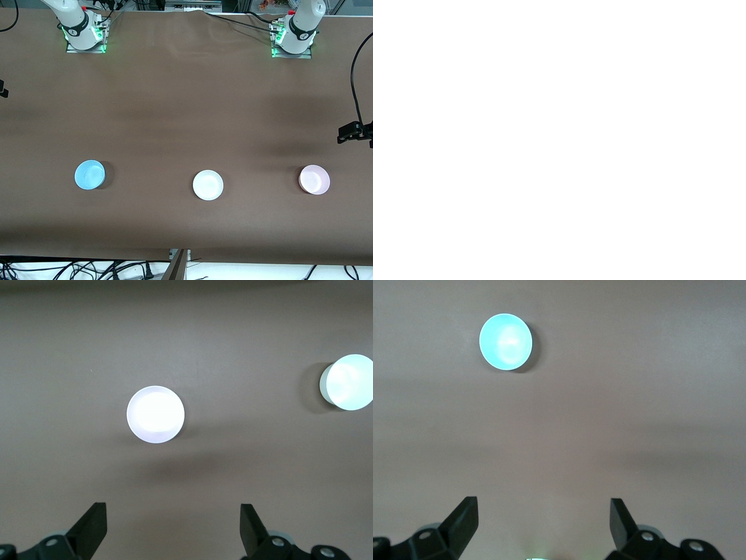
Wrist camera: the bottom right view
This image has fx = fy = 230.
- measured depth of point (538, 474): 61.1 centimeters
- the blue bowl located at (505, 342) z distance from camera: 53.7 centimeters
- point (375, 360) distance from point (469, 338): 25.8 centimeters
- point (644, 467) depth estimate: 58.7 centimeters
- point (469, 338) depth from viewpoint: 54.5 centimeters
- measured distance the blue bowl located at (505, 342) to point (538, 474): 34.6 centimeters
